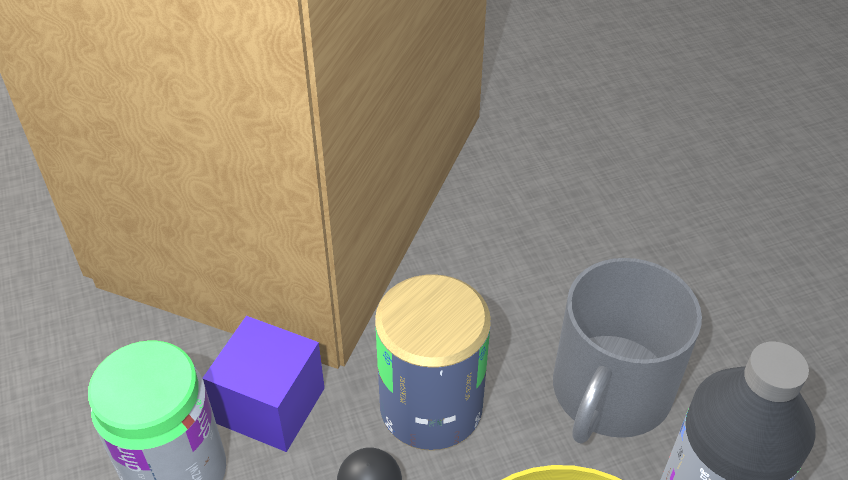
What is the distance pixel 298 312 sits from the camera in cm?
67.3

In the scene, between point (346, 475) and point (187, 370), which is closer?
point (187, 370)

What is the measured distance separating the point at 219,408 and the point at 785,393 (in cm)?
36.9

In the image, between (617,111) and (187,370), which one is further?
(617,111)

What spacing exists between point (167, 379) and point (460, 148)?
0.389 m

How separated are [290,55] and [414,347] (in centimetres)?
19.7

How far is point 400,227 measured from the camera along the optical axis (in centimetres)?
74.9

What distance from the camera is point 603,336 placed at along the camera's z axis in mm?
725

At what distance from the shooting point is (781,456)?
516 mm

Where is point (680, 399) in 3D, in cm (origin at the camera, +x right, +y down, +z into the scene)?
(18.7, 11.6, 69.2)

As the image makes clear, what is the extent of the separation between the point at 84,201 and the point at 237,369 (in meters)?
0.167

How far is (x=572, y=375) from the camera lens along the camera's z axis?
25.61 inches

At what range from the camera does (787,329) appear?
735 millimetres

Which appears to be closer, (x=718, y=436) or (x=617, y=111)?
(x=718, y=436)

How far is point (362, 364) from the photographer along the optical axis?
2.333ft

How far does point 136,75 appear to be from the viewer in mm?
556

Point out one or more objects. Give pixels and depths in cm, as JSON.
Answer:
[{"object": "bottle", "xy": [747, 421], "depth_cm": 51.4}, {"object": "mug", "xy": [628, 327], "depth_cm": 71.3}]

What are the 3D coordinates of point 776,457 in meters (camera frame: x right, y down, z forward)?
(0.192, 0.118, 0.516)
